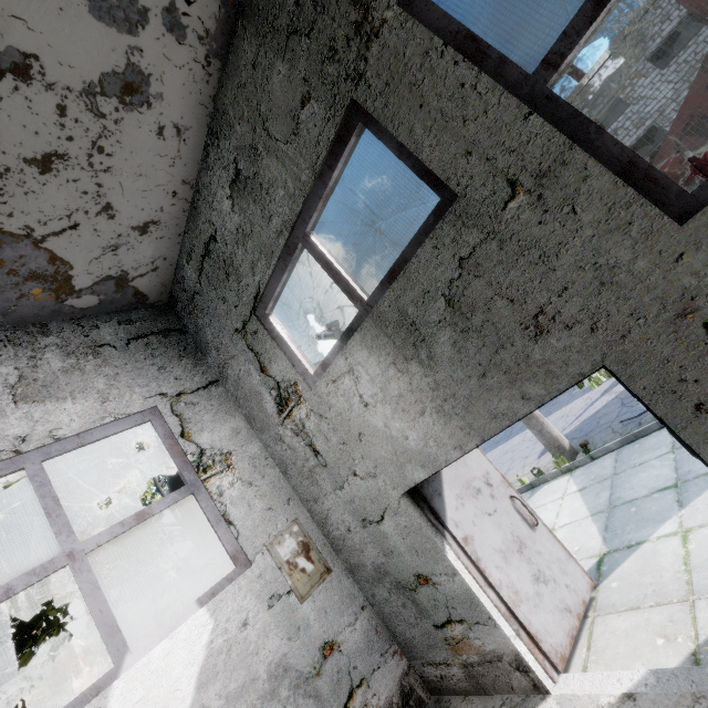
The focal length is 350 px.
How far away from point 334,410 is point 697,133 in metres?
9.38

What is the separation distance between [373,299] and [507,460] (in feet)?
34.0

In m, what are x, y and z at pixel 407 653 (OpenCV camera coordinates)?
(0.68, 3.81, 4.51)

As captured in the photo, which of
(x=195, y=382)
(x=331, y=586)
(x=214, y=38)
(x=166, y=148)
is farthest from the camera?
(x=195, y=382)

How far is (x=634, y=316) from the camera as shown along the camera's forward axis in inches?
87.4

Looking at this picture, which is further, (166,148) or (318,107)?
(166,148)

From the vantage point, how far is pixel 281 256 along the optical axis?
13.5 ft

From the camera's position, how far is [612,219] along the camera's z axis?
216cm

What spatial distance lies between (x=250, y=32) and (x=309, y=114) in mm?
1130

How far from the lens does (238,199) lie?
14.1 feet

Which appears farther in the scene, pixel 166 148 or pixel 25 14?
pixel 166 148

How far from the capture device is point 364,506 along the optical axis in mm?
4293

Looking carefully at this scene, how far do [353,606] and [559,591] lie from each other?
2481 millimetres

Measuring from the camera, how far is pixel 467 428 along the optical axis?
10.3 ft

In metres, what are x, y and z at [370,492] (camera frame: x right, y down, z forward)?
(0.19, 1.64, 4.17)

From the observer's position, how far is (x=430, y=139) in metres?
2.71

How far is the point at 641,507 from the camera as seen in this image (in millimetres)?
4906

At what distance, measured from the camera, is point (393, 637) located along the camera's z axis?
15.1ft

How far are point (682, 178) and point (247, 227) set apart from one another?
31.1ft

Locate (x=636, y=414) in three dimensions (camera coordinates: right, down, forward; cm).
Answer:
(593, 126, 743)

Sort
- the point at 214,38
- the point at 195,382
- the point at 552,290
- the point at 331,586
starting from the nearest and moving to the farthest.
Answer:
the point at 552,290
the point at 214,38
the point at 331,586
the point at 195,382

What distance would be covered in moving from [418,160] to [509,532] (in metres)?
4.03

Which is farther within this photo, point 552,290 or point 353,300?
point 353,300
